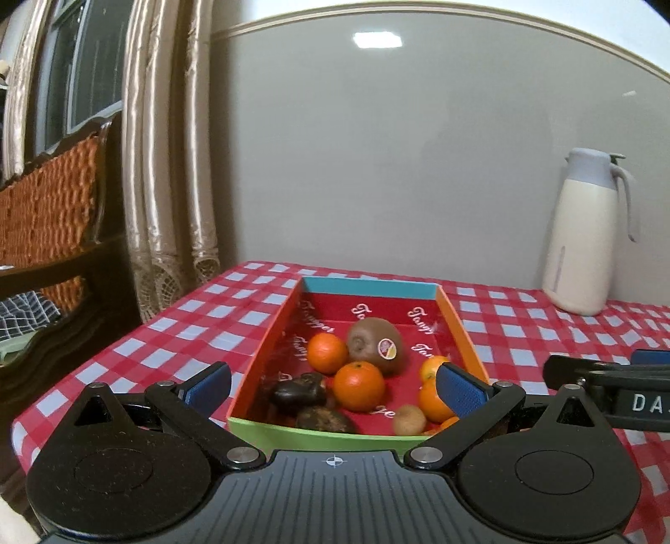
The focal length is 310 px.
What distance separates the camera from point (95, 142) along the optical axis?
53.9 cm

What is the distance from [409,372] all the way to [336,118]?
1.533 feet

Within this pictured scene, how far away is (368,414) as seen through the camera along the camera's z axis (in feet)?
0.767

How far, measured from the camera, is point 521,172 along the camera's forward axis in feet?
1.500

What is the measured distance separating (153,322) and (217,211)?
36.7 cm

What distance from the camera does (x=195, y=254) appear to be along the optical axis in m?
0.609

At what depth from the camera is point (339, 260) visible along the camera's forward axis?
61.6 cm

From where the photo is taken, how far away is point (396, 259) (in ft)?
1.907

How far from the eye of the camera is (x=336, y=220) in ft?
1.935

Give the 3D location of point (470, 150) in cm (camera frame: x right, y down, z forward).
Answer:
(23.9, -24.3, 47.4)

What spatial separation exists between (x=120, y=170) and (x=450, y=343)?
0.753 metres

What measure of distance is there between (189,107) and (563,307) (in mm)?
763

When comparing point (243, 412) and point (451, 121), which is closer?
point (243, 412)

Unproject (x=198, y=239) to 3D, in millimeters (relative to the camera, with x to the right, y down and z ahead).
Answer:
(-281, -102, 597)

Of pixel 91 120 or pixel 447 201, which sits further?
pixel 91 120

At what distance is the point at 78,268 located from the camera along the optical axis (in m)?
0.481

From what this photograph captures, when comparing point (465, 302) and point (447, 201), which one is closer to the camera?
point (465, 302)

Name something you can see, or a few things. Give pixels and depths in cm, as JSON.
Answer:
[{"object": "fruit box", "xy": [460, 330], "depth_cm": 26.0}]
